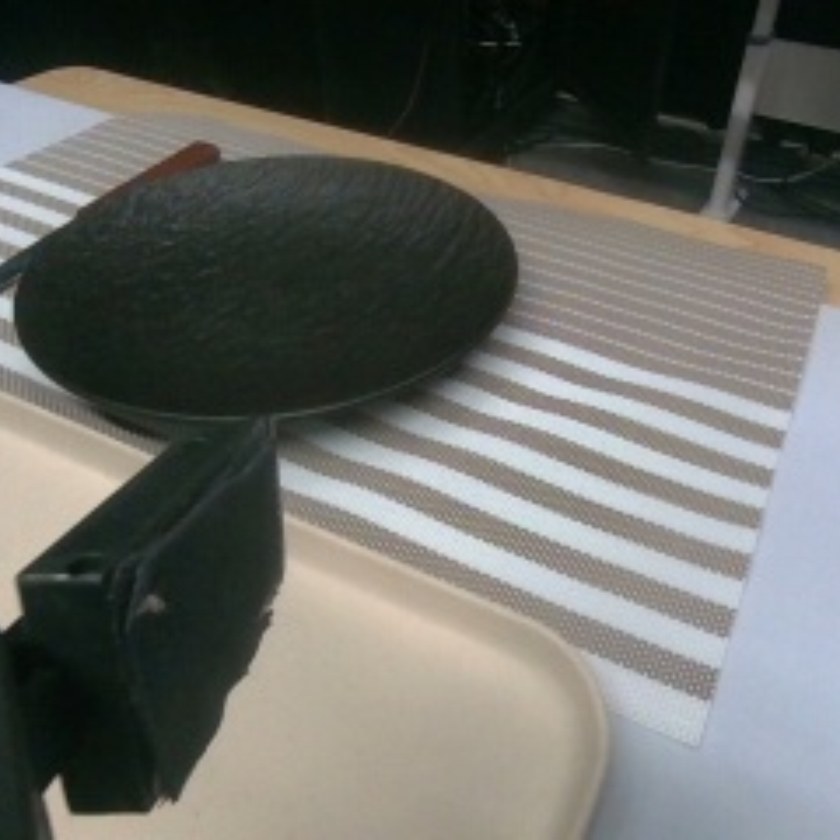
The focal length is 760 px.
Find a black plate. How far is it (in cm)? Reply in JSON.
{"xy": [274, 288], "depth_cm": 34.2}
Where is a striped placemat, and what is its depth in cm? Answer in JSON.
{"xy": [554, 477], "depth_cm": 27.5}
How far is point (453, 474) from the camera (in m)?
0.273
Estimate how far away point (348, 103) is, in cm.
154.8
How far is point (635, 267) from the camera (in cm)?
38.4
